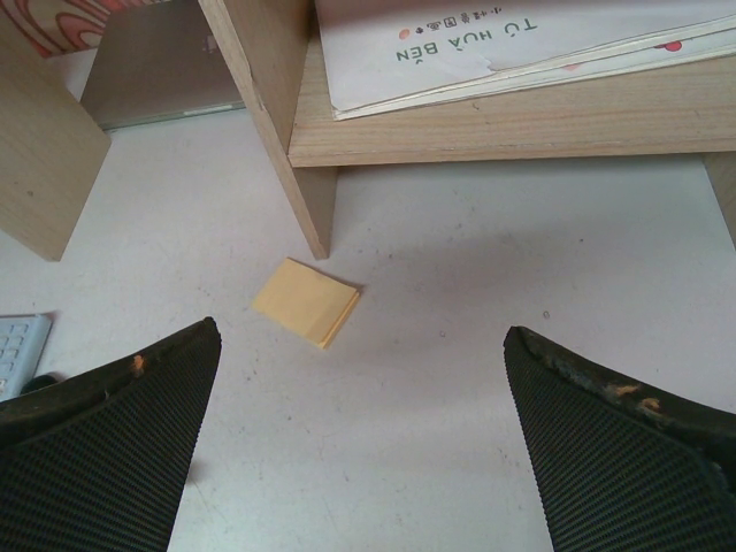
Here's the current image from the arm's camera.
[INFO] the white booklet near (412, 51) lateral offset from jaws (inches; positive means right): +1.1
[INFO] remaining stroke from fingertips to the white booklet near (412, 51) (inches): 7.9
